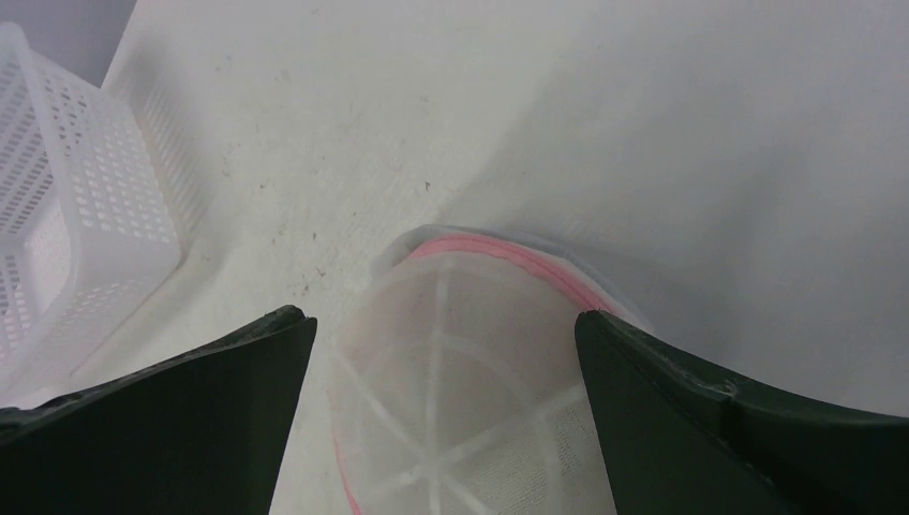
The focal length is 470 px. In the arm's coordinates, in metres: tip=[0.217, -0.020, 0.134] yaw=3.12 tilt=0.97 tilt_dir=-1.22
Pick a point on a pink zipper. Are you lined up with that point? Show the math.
Pink zipper: at (482, 250)
Spot straight below the gripper: (460, 309)
Offset right in the picture ≈ 0.006 m
Offset up in the picture ≈ 0.020 m
Picture right, in the arm's axes = (cos(yaw), sin(yaw)) = (cos(3.12), sin(3.12)) = (-1.000, 0.022)
Picture up, in the arm's axes = (-sin(yaw), cos(yaw)) = (-0.022, -1.000)
Move = offset right · picture right + offset up · picture up = 0.006 · (-1.000, 0.022) + 0.020 · (-0.022, -1.000) = (-0.006, -0.020) m
New position = tip + move = (0.217, -0.020) + (-0.006, -0.020) = (0.211, -0.040) m
Distance to move = √((-0.006)² + (-0.020)²) = 0.021 m
Lined up (within 0.02 m)? 0.021 ≥ 0.02, so no
